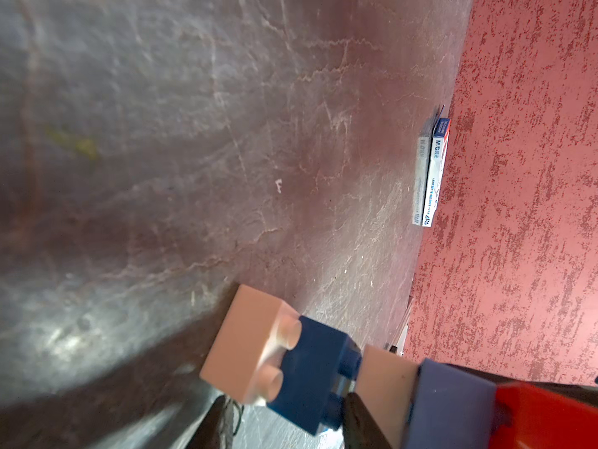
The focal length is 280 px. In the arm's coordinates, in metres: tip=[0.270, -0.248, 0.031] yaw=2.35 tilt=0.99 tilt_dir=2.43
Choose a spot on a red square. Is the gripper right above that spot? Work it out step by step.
Red square: at (557, 443)
Where the gripper would land: (286, 408)
Offset right in the image ≈ 0.010 m
Offset up in the image ≈ 0.024 m (measured in the arm's xy plane; from this camera angle, the point appears below the landing spot)
Image right, in the arm's axes = (cos(yaw), sin(yaw)) = (cos(2.35), sin(2.35)) = (-0.703, 0.711)
Image up, in the arm's axes = (-sin(yaw), cos(yaw)) = (-0.711, -0.703)
Move = offset right · image right + offset up · image up = 0.010 · (-0.703, 0.711) + 0.024 · (-0.711, -0.703) = (-0.024, -0.010) m
Target = tip + move = (0.270, -0.248) + (-0.024, -0.010) = (0.246, -0.258) m
Distance to move = √((-0.024)² + (-0.010)²) = 0.026 m
Lined up (within 0.02 m)? 0.026 ≥ 0.02, so no
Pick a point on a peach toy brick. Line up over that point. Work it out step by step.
Peach toy brick: at (246, 347)
Where the gripper would land: (286, 408)
Offset right in the image ≈ -0.004 m
Offset up in the image ≈ 0.022 m
Image right, in the arm's axes = (cos(yaw), sin(yaw)) = (cos(2.35), sin(2.35)) = (-0.703, 0.711)
Image up, in the arm's axes = (-sin(yaw), cos(yaw)) = (-0.711, -0.703)
Move = offset right · image right + offset up · image up = -0.004 · (-0.703, 0.711) + 0.022 · (-0.711, -0.703) = (-0.013, -0.018) m
Target = tip + move = (0.270, -0.248) + (-0.013, -0.018) = (0.257, -0.266) m
Distance to move = √((-0.013)² + (-0.018)²) = 0.022 m
Lined up already (within 0.02 m)? 0.022 ≥ 0.02, so no
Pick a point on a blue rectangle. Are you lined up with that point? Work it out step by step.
Blue rectangle: at (448, 429)
Where the gripper would land: (286, 408)
Offset right in the image ≈ 0.013 m
Offset up in the image ≈ 0.009 m (measured in the arm's xy plane; from this camera angle, the point appears below the landing spot)
Image right, in the arm's axes = (cos(yaw), sin(yaw)) = (cos(2.35), sin(2.35)) = (-0.703, 0.711)
Image up, in the arm's axes = (-sin(yaw), cos(yaw)) = (-0.711, -0.703)
Move = offset right · image right + offset up · image up = 0.013 · (-0.703, 0.711) + 0.009 · (-0.711, -0.703) = (-0.016, 0.003) m
Target = tip + move = (0.270, -0.248) + (-0.016, 0.003) = (0.254, -0.245) m
Distance to move = √((-0.016)² + 0.003²) = 0.016 m
Lined up (within 0.02 m)? 0.016 < 0.02, so yes
